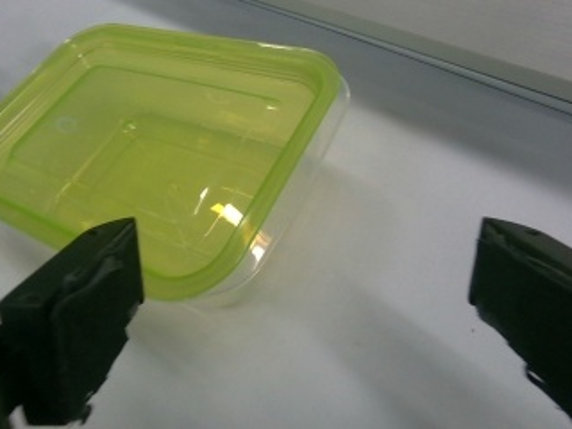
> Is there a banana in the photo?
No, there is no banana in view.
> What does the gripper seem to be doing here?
It seems to be approaching an object on the table, perhaps to pick it up.
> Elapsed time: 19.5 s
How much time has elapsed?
19.5 s
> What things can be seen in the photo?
A clear container, a green lid, a white surface and two dark gripper fingers.
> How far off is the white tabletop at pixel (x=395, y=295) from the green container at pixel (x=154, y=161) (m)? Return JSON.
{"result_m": 0.135}
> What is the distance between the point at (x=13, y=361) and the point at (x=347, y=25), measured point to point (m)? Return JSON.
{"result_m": 0.223}
